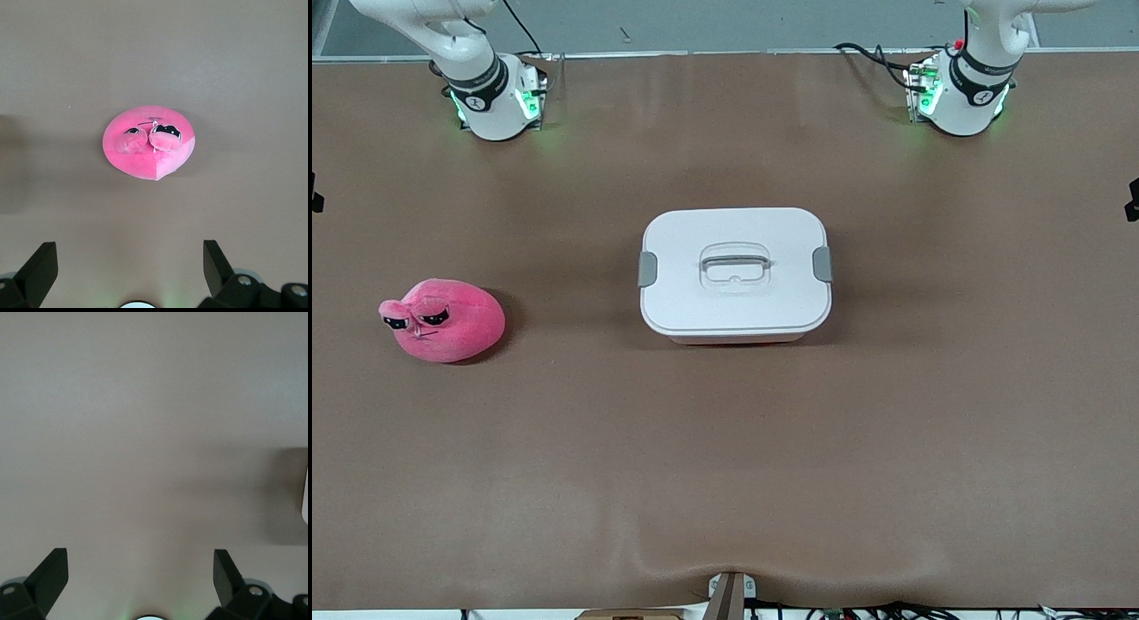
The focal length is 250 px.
Q1. how much sideways and how much vertical for the gripper to target the toy near column 149, row 142
[A] right: 1.7 cm; down: 4.9 cm
[B] right: 1.7 cm; up: 4.9 cm
A1. B

Q2. How far does the hand need to go straight ahead to be even with the toy near column 149, row 142?
[A] 44.6 cm
[B] 17.6 cm
[C] 28.0 cm
[D] 11.0 cm
A2. C

